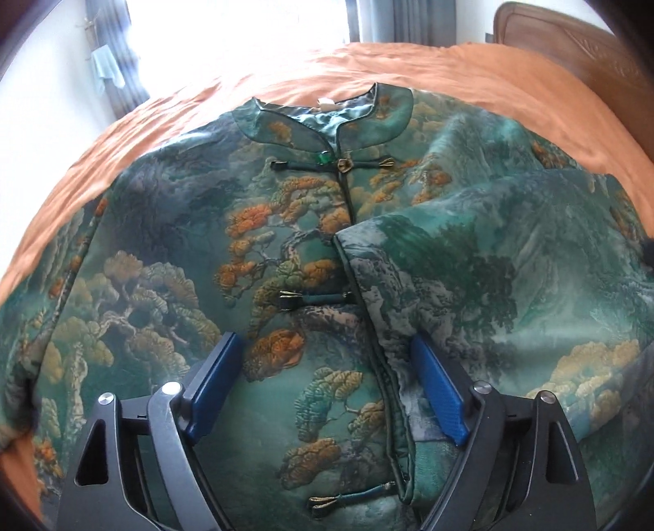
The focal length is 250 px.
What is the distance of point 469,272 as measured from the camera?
98mm

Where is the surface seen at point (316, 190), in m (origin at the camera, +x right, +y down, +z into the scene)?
(-0.005, -0.044, 0.138)

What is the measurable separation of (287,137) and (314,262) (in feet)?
0.333

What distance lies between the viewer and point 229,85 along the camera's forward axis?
0.377m

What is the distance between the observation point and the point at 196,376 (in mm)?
73

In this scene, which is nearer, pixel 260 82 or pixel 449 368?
pixel 449 368

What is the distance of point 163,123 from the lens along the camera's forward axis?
30.8 cm

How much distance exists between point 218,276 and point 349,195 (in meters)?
0.084

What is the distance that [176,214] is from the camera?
0.421ft

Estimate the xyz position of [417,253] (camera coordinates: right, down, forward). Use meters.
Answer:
(0.039, -0.007, 0.101)

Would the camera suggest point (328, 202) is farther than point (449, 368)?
Yes

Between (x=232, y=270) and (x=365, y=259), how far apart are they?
0.062m

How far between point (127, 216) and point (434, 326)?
7.23 inches

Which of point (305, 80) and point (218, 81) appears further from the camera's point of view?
point (218, 81)

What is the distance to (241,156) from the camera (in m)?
0.152

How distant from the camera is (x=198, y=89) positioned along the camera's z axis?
1.424 feet

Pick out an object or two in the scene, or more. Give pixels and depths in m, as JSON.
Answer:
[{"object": "green brocade jacket", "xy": [285, 228], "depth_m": 0.126}]

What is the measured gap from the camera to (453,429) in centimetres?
5.8
